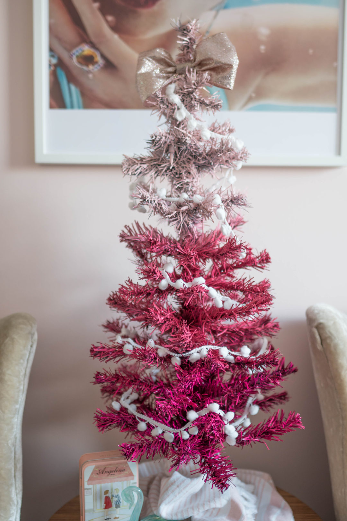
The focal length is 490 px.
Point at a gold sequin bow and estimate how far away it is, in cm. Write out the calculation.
Pixel: (203, 61)
Edge pixels: (136, 75), (236, 56)
Size in the image = sqrt((236 - 136)**2 + (75 - 56)**2) = 102 px
True size ~ 18.0 cm
Distance from the camera = focal length * true size / size in the image = 490 * 18.0 / 102 = 86.5 cm
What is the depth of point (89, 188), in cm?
121.1
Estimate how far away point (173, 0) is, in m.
1.153
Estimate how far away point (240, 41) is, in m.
1.166
